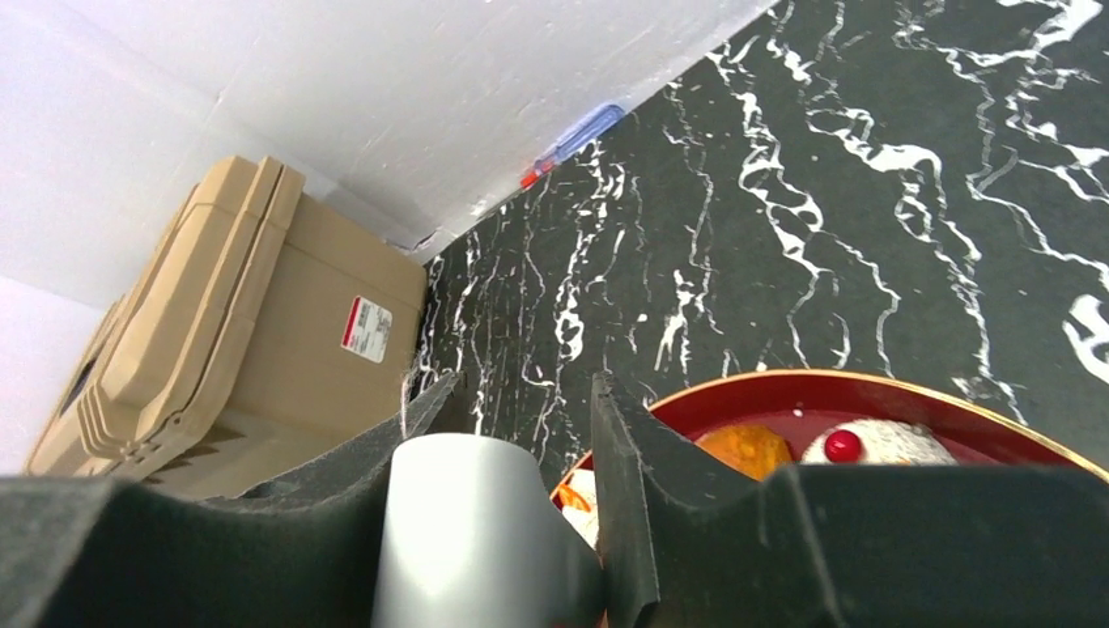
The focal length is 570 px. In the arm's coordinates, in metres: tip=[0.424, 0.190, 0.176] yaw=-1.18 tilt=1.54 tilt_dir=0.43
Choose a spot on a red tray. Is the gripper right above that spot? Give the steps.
Red tray: pixel (798, 402)
Going straight down, the gripper lands at: (799, 518)
Error right in the picture ≈ 0.017 m
Error up in the picture ≈ 0.045 m
Picture right, in the arm's axes = (cos(yaw), sin(yaw)) = (cos(-1.18), sin(-1.18)) = (0.381, -0.925)
Picture up, in the arm's axes = (-sin(yaw), cos(yaw)) = (0.925, 0.381)
Move = error right · picture right + error up · picture up = 0.017 · (0.381, -0.925) + 0.045 · (0.925, 0.381) = (0.048, 0.001) m
New position = tip + move = (0.424, 0.190) + (0.048, 0.001) = (0.472, 0.191) m
Length of the move = √(0.048² + 0.001²) = 0.048 m
Lined up (within 0.02 m)? 0.048 ≥ 0.02, so no
